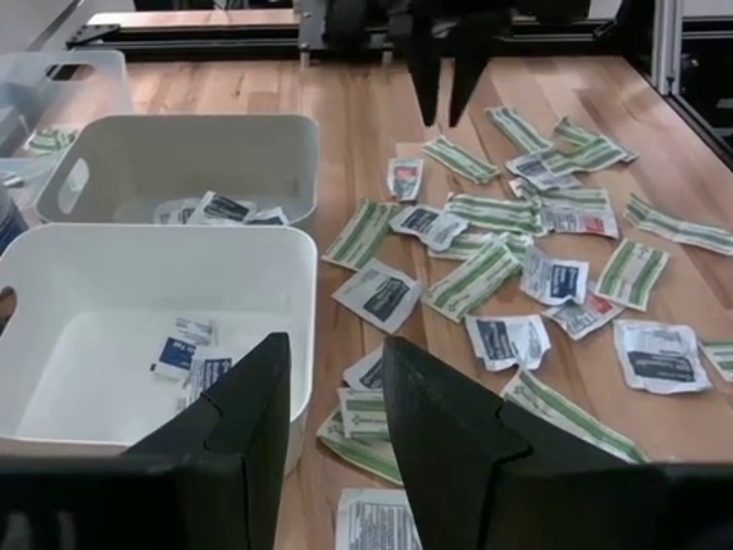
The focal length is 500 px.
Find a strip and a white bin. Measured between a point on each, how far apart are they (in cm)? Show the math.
Strip: pixel (691, 234), depth ≈ 40.7 cm
White bin: pixel (145, 159), depth ≈ 44.1 cm
Gap across the image ≈ 46.8 cm
Depth gap = 44.1 − 40.7 = 3.4 cm
Total distance = √(gap across the image² + depth gap²) = √(46.8² + 3.4²) = 46.9 cm
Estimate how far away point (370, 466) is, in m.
0.284
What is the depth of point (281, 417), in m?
0.086
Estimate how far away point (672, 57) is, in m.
0.564
